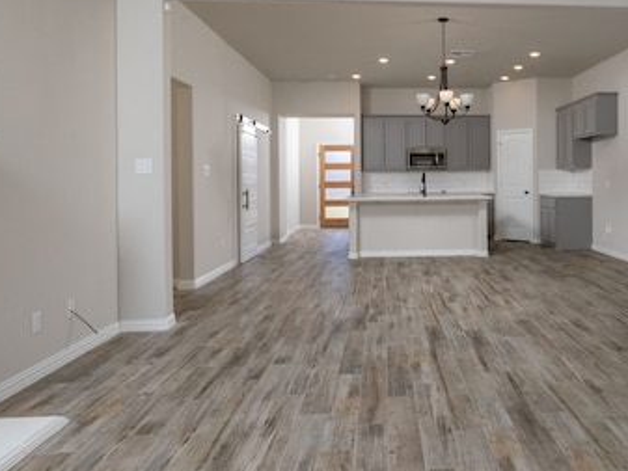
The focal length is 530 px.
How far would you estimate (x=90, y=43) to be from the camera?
4.00 meters

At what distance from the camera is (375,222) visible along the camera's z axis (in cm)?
789

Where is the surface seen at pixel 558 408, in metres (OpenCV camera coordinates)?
(1.22, 0.87, 2.49)

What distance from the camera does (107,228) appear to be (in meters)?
4.26

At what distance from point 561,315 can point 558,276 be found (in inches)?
73.6

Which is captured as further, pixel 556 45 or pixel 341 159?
pixel 341 159

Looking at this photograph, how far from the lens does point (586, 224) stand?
7.92m

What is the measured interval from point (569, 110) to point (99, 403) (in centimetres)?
771

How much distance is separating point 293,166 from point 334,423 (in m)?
10.1

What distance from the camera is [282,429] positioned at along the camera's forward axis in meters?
2.57

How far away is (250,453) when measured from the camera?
2.37 m

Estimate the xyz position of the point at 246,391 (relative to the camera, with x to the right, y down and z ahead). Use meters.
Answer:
(-0.33, 0.85, 3.07)

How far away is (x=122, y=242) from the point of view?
443 cm

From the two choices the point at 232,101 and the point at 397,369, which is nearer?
the point at 397,369

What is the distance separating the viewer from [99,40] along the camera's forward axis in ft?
13.5

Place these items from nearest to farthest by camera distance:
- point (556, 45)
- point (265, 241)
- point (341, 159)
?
point (556, 45), point (265, 241), point (341, 159)

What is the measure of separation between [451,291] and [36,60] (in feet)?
12.9

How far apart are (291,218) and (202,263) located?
5834 millimetres

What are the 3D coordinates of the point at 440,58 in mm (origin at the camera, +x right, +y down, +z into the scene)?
(1846, -2561, 7360)

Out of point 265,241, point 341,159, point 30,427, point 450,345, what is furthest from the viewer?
point 341,159

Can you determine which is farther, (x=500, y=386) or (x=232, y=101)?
(x=232, y=101)

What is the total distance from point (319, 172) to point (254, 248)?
5.05 meters

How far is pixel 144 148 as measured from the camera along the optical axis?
4.39 m
